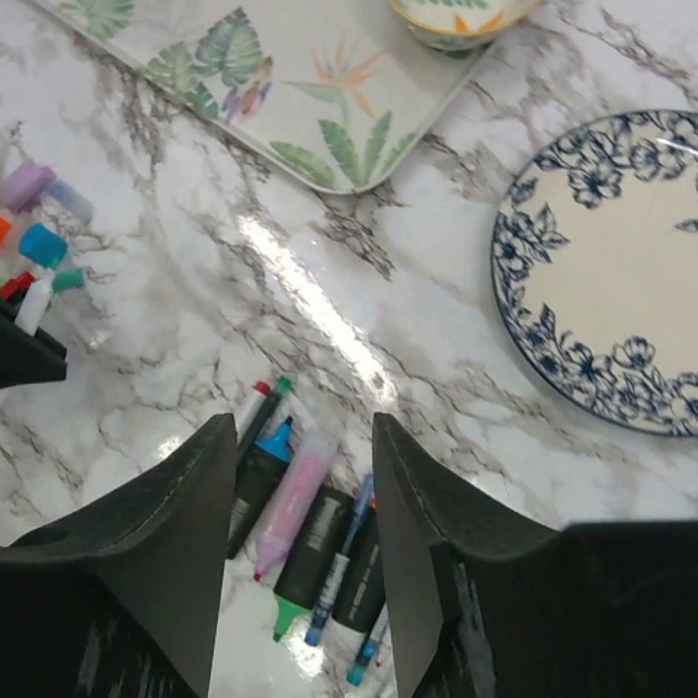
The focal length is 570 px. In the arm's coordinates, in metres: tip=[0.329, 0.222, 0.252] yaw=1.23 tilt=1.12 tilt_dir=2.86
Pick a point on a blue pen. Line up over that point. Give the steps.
Blue pen: at (362, 502)
Going straight down, the gripper lands at: (359, 469)
Gap right in the picture ~ 0.002 m
Gap up in the picture ~ -0.021 m
Picture right, in the arm's axes = (cos(yaw), sin(yaw)) = (cos(1.23), sin(1.23)) = (0.334, 0.942)
Picture up, in the arm's axes = (-sin(yaw), cos(yaw)) = (-0.942, 0.334)
Move = gap right * picture right + gap up * picture up = 0.002 * (0.334, 0.942) + (-0.021) * (-0.942, 0.334) = (0.020, -0.005) m
Goal = tip + move = (0.329, 0.222) + (0.020, -0.005) = (0.349, 0.217) m
Distance to move = sqrt(0.020**2 + (-0.005)**2) = 0.021 m
Lined up before the move (within 0.02 m)? 0.021 >= 0.02, so no
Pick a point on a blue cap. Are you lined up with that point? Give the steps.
Blue cap: at (275, 444)
Going straight down, the gripper lands at: (359, 469)
Gap right in the picture ~ -0.053 m
Gap up in the picture ~ 0.016 m
Picture right, in the arm's axes = (cos(yaw), sin(yaw)) = (cos(1.23), sin(1.23)) = (0.334, 0.942)
Picture up, in the arm's axes = (-sin(yaw), cos(yaw)) = (-0.942, 0.334)
Move = gap right * picture right + gap up * picture up = -0.053 * (0.334, 0.942) + 0.016 * (-0.942, 0.334) = (-0.033, -0.045) m
Goal = tip + move = (0.329, 0.222) + (-0.033, -0.045) = (0.296, 0.177) m
Distance to move = sqrt((-0.033)**2 + (-0.045)**2) = 0.056 m
Lined up (within 0.02 m)? 0.056 >= 0.02, so no
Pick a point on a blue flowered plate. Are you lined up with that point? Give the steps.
Blue flowered plate: at (640, 253)
Going straight down, the gripper lands at: (359, 469)
Gap right in the picture ~ 0.188 m
Gap up in the picture ~ 0.136 m
Picture right, in the arm's axes = (cos(yaw), sin(yaw)) = (cos(1.23), sin(1.23)) = (0.334, 0.942)
Picture up, in the arm's axes = (-sin(yaw), cos(yaw)) = (-0.942, 0.334)
Move = gap right * picture right + gap up * picture up = 0.188 * (0.334, 0.942) + 0.136 * (-0.942, 0.334) = (-0.065, 0.223) m
Goal = tip + move = (0.329, 0.222) + (-0.065, 0.223) = (0.264, 0.445) m
Distance to move = sqrt((-0.065)**2 + 0.223**2) = 0.232 m
Lined up (within 0.02 m)? 0.232 >= 0.02, so no
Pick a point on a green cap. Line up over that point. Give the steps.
Green cap: at (288, 611)
Going straight down, the gripper lands at: (359, 469)
Gap right in the picture ~ -0.045 m
Gap up in the picture ~ -0.086 m
Picture right, in the arm's axes = (cos(yaw), sin(yaw)) = (cos(1.23), sin(1.23)) = (0.334, 0.942)
Picture up, in the arm's axes = (-sin(yaw), cos(yaw)) = (-0.942, 0.334)
Move = gap right * picture right + gap up * picture up = -0.045 * (0.334, 0.942) + (-0.086) * (-0.942, 0.334) = (0.066, -0.071) m
Goal = tip + move = (0.329, 0.222) + (0.066, -0.071) = (0.395, 0.151) m
Distance to move = sqrt(0.066**2 + (-0.071)**2) = 0.097 m
Lined up before the move (within 0.02 m)? 0.097 >= 0.02, so no
